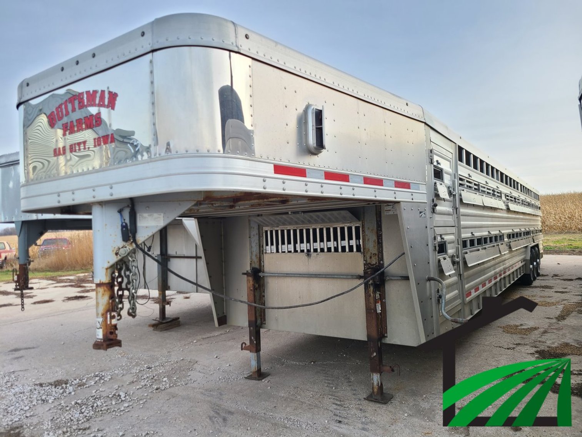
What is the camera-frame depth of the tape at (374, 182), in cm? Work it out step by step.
Opposite edges: (363, 180), (383, 183)
True size parallel to the image plane ≈ 14.7 cm
Apparent size = √((383 − 363)² + (183 − 180)²) = 20 px
Focal length ≈ 440 px
Depth = focal length × true size ÷ apparent size = 440 × 14.7 ÷ 20 = 323.4 cm
